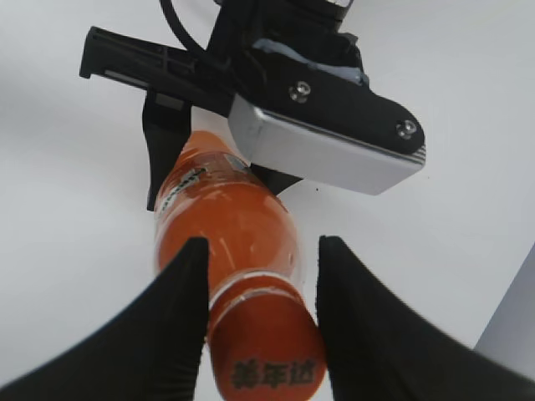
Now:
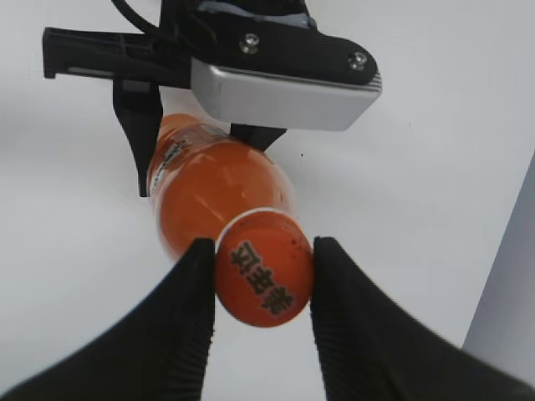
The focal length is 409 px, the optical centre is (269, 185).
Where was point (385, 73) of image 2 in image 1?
hidden
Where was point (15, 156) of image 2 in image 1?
[29, 143]
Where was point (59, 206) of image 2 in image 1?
[63, 202]
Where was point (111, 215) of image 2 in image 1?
[113, 221]
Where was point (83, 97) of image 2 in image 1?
[110, 97]
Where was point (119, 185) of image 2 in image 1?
[127, 191]
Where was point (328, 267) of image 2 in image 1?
on the gripper
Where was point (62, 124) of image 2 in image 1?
[83, 120]
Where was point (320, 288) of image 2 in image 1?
on the gripper
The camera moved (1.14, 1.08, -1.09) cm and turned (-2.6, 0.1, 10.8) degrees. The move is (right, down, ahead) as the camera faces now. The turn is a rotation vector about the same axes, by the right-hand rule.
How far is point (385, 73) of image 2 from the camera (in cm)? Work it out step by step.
Same point in image 1: hidden, so can't triangulate
Estimated depth: about 38.6 cm
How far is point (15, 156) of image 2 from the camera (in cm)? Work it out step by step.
Same point in image 1: (29, 143)
Lens distortion: small
Corrected for the turn = (29, 143) rotated by (2.6, -0.1, -10.8) degrees = (22, 170)
Disparity in y = 170 - 156 = 14 px
Pixels from centre = 170 - 185 = -15 px
Depth = (focal length * move down - pixels from centre * move ahead) / disparity = (409 * 1.08 - (-15) * (-1.09)) / 14 = (441.72 - 16.35) / 14 = 425.37 / 14 = 30.4 cm
